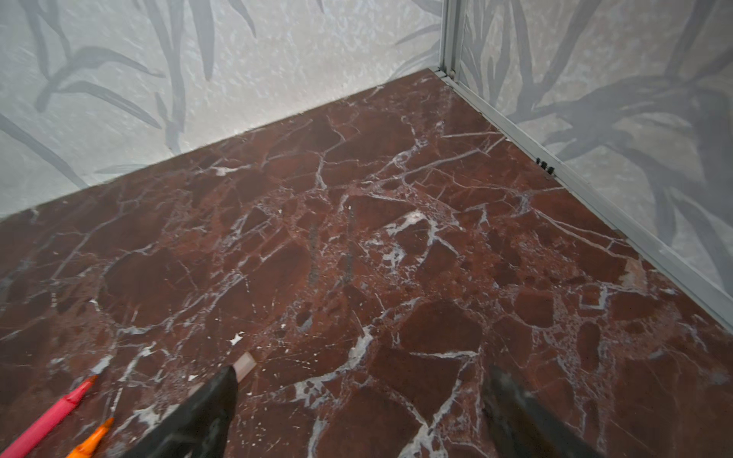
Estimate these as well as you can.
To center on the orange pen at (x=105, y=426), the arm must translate left.
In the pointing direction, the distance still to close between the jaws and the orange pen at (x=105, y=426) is 0.077 metres.
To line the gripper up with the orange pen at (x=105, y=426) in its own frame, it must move 0.172 metres down.
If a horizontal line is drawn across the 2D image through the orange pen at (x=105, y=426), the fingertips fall above it.
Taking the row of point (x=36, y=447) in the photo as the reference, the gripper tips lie above it.
